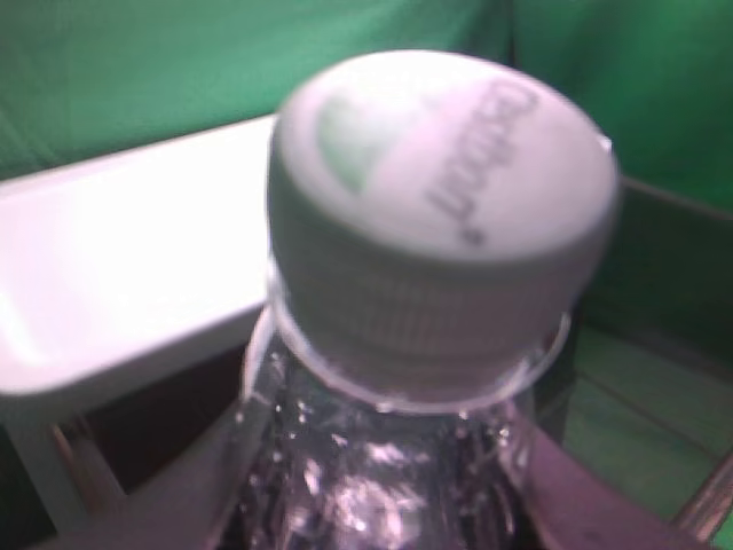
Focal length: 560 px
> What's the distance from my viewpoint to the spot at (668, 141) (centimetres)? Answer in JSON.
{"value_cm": 54.7}
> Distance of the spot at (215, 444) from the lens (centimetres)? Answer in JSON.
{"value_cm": 8.3}
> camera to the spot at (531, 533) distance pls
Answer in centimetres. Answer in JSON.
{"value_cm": 6.7}
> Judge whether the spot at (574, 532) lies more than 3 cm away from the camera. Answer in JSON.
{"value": true}
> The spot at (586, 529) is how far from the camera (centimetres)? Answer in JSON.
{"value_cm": 6.4}
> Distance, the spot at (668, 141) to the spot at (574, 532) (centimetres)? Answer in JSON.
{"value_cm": 57.0}
